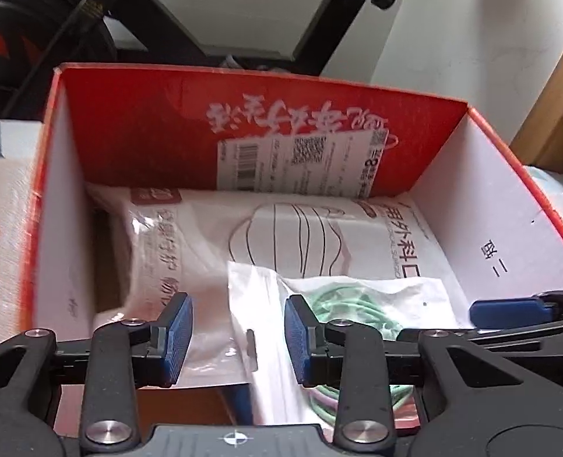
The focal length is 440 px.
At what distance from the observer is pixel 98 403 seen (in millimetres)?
65

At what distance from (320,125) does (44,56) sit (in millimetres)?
568

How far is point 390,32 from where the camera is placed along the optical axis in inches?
40.13

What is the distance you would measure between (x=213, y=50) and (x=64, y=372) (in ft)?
2.434

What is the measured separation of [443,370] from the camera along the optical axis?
0.079 metres

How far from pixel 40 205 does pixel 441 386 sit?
0.492 ft

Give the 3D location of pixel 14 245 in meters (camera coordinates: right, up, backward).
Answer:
(-0.187, -0.015, -0.266)

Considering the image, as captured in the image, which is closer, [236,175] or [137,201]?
[137,201]

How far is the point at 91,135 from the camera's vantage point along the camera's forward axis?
24.2cm

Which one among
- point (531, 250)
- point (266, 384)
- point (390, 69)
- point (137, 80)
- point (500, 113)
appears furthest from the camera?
point (390, 69)

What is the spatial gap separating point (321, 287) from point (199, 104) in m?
0.132

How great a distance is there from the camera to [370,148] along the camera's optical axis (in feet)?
1.047

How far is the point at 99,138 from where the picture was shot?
9.70 inches

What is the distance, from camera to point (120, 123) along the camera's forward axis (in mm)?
243

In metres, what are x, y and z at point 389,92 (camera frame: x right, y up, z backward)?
(0.077, 0.094, -0.287)

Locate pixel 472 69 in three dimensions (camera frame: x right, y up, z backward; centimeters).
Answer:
(37.0, 29.3, -73.1)

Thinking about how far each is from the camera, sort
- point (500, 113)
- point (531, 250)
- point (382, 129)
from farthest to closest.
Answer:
point (500, 113)
point (382, 129)
point (531, 250)

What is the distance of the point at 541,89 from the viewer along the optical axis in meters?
0.562

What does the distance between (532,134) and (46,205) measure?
0.660 meters

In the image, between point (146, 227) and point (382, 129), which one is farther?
point (382, 129)

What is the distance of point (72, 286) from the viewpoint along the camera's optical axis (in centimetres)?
18.7

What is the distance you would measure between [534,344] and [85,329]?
0.202 m
